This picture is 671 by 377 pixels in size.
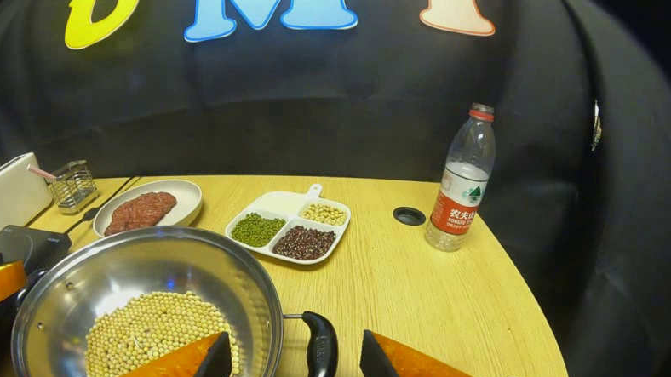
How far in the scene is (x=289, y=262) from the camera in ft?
1.111

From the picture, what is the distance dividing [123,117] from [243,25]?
15.45 inches

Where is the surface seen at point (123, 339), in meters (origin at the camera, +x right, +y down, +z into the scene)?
(-0.213, 0.169, 0.174)

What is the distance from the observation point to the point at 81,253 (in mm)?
210

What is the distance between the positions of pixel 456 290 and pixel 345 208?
22.7 cm

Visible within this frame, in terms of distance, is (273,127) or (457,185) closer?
(457,185)

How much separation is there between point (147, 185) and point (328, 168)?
393 millimetres

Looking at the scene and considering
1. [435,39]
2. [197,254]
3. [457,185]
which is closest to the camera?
[197,254]

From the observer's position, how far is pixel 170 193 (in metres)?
0.482

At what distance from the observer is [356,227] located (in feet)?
1.397

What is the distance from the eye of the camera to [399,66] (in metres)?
0.506

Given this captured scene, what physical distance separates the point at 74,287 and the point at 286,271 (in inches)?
10.76

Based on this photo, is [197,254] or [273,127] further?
[273,127]

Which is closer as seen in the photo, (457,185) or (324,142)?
(457,185)

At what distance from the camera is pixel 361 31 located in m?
0.474

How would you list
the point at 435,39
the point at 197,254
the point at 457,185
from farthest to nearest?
the point at 435,39 → the point at 457,185 → the point at 197,254

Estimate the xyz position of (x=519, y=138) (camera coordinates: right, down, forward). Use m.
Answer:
(0.440, -0.150, 0.537)

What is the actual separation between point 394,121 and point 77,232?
0.687 meters

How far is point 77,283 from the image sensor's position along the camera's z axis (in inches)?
7.51

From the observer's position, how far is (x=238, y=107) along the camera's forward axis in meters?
0.543

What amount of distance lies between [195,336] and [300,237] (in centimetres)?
20.6

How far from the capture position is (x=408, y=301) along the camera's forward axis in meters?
0.285

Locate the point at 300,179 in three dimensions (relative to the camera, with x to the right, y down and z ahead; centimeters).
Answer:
(-7.6, -2.4, 59.3)
